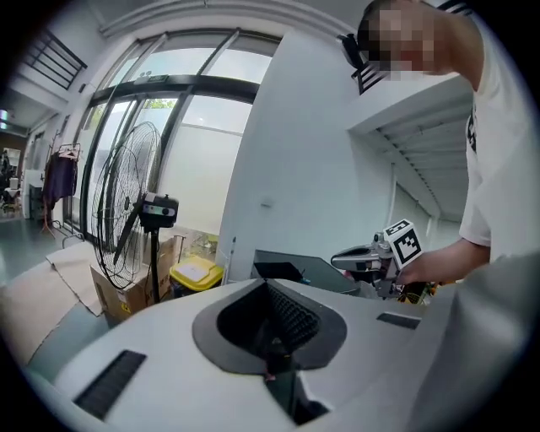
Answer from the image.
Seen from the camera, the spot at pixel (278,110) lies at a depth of 103.5 cm.
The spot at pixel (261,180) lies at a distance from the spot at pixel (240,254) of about 69.4 cm.
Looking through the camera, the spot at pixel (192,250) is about 124.6 cm away.
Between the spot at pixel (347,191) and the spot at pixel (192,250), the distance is 180.0 cm.
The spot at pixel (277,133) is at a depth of 106.6 cm.
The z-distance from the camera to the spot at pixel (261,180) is 109.9 cm.
